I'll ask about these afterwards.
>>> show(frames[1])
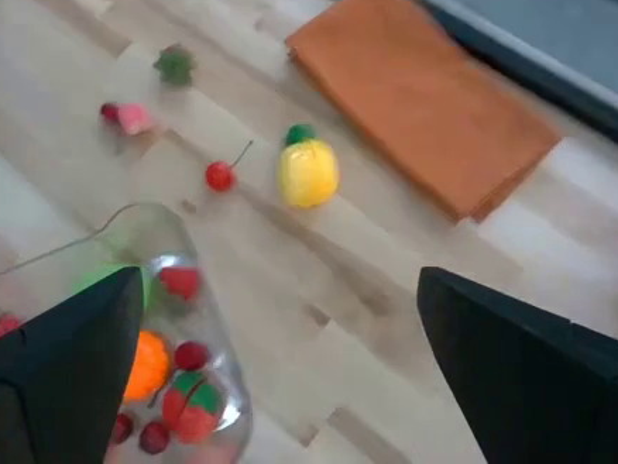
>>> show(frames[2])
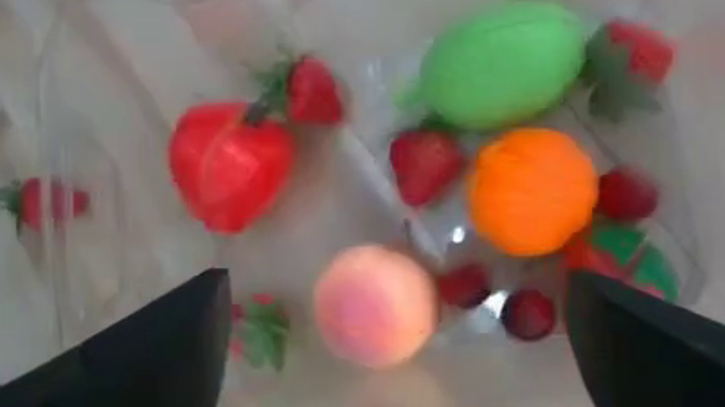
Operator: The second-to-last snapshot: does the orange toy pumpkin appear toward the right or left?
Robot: left
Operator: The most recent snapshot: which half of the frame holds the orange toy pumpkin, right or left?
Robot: right
